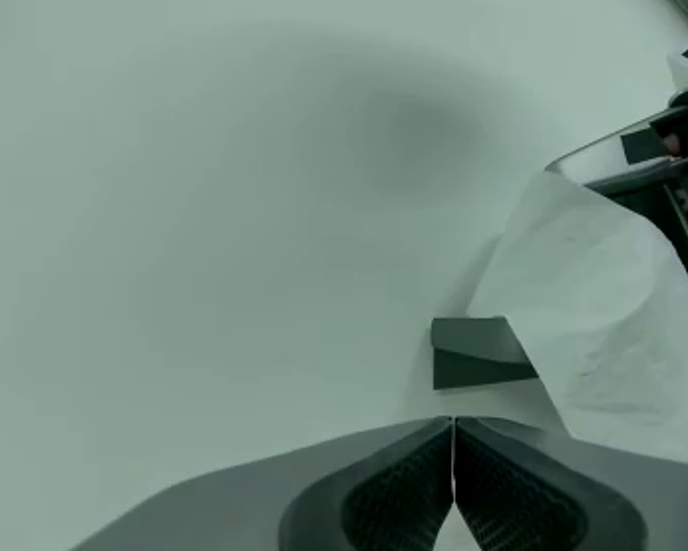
- Under 30 centimetres from the camera, the point at (378, 363)?
- Yes.
- closer one? the point at (360, 24) / the point at (187, 301)
- Pretty sure it's the point at (187, 301).
- Estimate the camera's range to the point at (344, 70). I need it in cm.
- 21.4 centimetres, roughly.
- What's the depth to the point at (341, 291), in cm?
- It's about 19.6 centimetres away.
- how far between the point at (360, 24) and the point at (344, 70)
I need it in cm.
- About 5.8 centimetres, straight-line.
